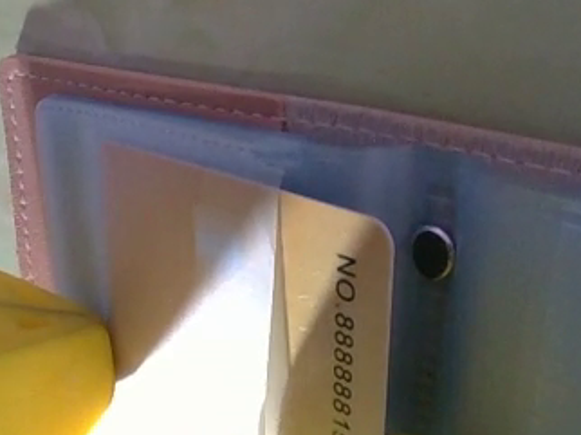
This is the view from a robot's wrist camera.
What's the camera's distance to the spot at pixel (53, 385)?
roughly 10.2 centimetres
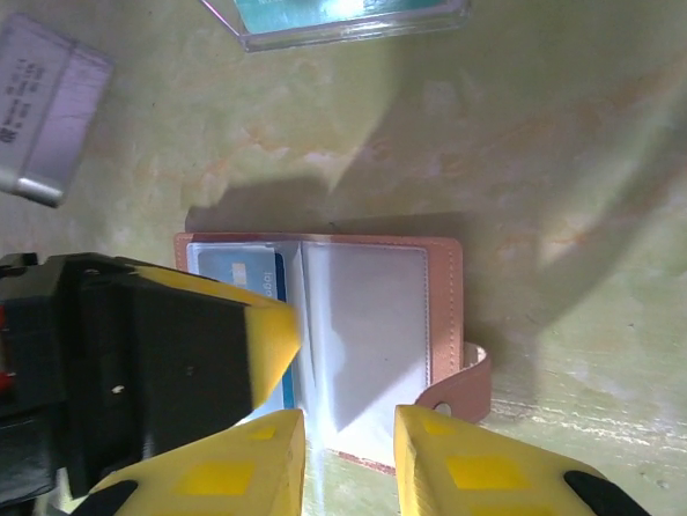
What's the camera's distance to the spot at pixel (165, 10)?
roughly 23.3 centimetres
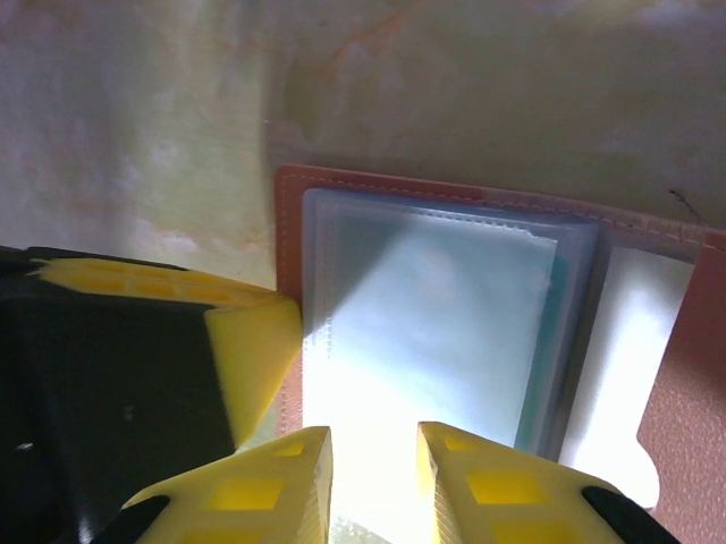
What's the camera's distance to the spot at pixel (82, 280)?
roughly 9.5 centimetres
